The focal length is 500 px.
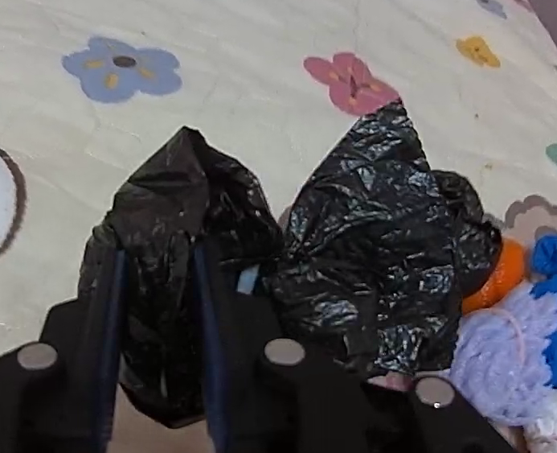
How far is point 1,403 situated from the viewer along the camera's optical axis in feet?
0.199

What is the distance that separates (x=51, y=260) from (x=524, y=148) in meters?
0.363

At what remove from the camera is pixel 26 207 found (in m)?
0.211

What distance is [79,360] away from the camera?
0.075 meters

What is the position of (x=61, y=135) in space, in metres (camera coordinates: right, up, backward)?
(-0.117, 0.048, -0.246)

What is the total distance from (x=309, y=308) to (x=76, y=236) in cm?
12.9

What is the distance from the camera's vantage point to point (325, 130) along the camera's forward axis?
12.52 inches

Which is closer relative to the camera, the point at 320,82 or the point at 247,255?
the point at 247,255

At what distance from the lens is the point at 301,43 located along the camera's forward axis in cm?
38.7

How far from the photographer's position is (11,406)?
0.060 metres

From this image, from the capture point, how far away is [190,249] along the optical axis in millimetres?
117

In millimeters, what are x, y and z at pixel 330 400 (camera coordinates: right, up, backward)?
(9, -27, -73)

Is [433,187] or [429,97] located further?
[429,97]

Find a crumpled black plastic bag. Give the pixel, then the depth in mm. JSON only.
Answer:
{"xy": [187, 228], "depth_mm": 120}

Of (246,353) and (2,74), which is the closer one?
(246,353)

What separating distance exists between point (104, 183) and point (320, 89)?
181mm

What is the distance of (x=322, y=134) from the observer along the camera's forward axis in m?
0.315

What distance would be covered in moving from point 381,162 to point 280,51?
246 millimetres
